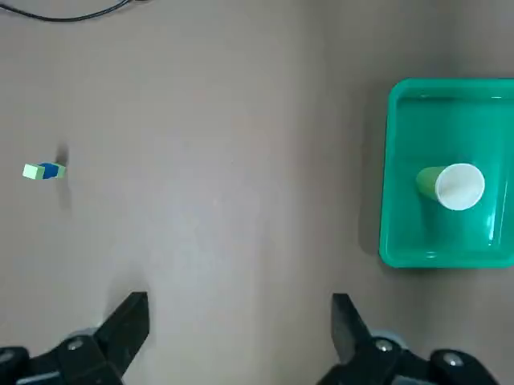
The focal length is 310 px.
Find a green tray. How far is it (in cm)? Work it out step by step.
Pixel: (445, 122)
Edge pixels: (446, 79), (446, 267)
Span in pixels = 267 − 79 = 188 px
Real span ≈ 33.3 cm
Distance = focal length × real span / span in pixels = 310 × 33.3 / 188 = 54.9 cm
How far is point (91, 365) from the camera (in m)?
0.082
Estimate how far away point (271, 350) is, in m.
0.620
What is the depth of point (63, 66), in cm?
55.1
